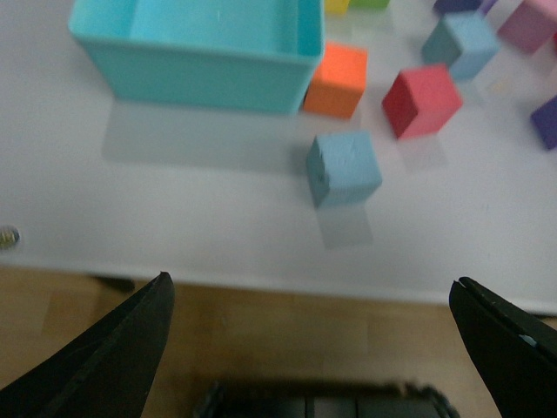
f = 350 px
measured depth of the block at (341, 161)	34.0 cm
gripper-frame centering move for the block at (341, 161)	right 5.4 cm, down 5.6 cm
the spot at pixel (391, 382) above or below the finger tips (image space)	below
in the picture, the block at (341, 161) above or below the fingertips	above
